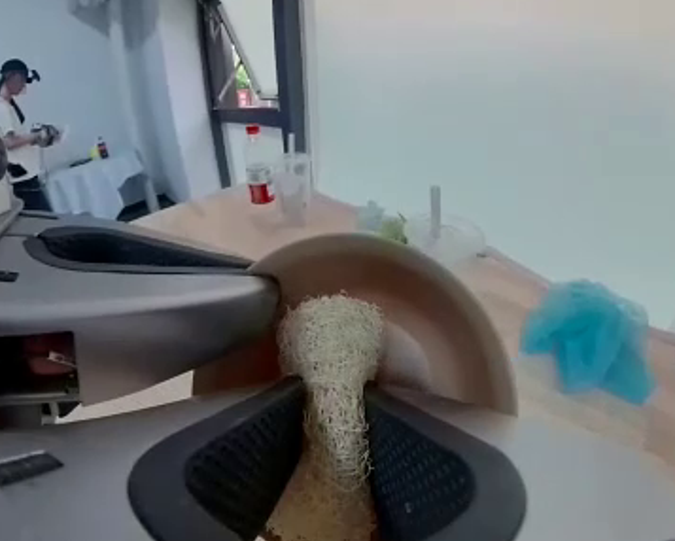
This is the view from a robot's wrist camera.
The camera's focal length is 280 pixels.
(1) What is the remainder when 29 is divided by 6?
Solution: The remainder is 5.
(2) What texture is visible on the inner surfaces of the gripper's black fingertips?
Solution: The inner surfaces of the fingertips have a grid-like pattern of small, repeated marks.
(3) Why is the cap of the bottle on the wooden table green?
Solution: The cap of the bottle on the wooden table is not green; it is red.
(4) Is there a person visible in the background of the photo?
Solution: Yes, a person is standing at the left side of the background.
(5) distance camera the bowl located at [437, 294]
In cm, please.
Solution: 8.9
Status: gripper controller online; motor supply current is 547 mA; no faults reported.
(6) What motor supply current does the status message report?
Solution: 547 mA
